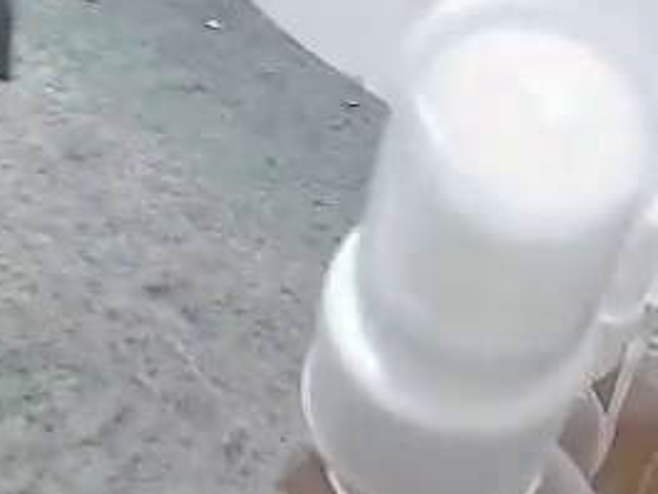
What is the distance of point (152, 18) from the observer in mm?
652

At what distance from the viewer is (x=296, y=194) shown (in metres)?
0.518

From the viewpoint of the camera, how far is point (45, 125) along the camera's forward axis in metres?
0.512

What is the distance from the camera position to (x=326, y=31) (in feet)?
2.166

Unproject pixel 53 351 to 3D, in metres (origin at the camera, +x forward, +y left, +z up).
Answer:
(0.385, 0.092, -0.035)

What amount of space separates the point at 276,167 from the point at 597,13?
16.6cm

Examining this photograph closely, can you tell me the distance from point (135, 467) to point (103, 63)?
28.8cm

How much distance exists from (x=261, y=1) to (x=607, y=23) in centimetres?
24.4

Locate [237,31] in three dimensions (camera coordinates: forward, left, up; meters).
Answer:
(0.669, 0.052, 0.124)

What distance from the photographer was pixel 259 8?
70.6 centimetres

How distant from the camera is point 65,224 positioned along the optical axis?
17.58 inches

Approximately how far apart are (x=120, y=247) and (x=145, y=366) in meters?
0.068

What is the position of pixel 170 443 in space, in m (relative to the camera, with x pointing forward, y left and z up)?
(0.361, 0.051, -0.063)

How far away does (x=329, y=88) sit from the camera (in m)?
0.626

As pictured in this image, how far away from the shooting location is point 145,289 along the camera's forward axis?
16.79 inches

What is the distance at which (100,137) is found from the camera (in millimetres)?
512
